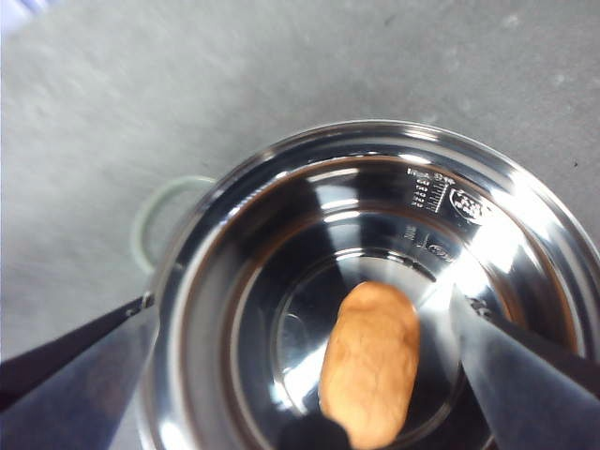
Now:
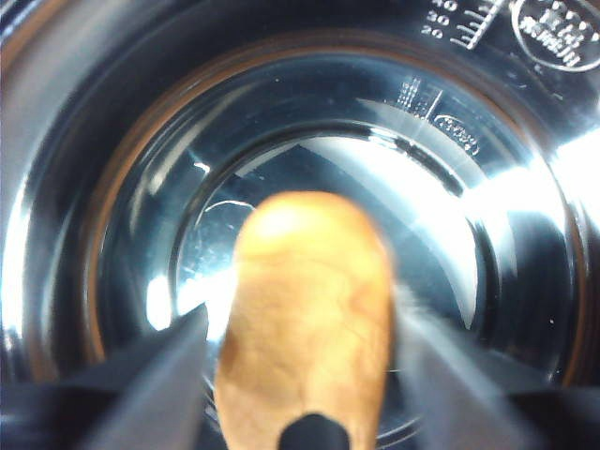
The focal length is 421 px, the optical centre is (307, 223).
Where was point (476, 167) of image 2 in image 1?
[444, 273]
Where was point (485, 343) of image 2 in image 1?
on the gripper
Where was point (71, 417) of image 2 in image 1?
on the gripper
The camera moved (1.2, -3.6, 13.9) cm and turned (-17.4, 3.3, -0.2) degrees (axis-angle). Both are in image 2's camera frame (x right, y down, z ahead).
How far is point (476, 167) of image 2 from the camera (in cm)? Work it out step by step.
Same point in image 1: (444, 273)
Lens distortion: small
Corrected for the turn = (444, 273) rotated by (17.4, -3.3, 0.2) degrees = (419, 145)
Parallax in x = 419 - 476 = -57 px
Pixels from centre = 419 - 307 = 112 px
Depth = (focal length × move right - pixels from centre × move ahead) / parallax = (421 × 1.2 - 112 × 13.9) / (-57) = (505.2 - 1556.8) / (-57) = -1051.6 / (-57) = 18.4 cm
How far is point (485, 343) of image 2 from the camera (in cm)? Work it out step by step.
Same point in image 1: it moves with the camera, so can't triangulate
Depth by eye ≈ 10.7 cm
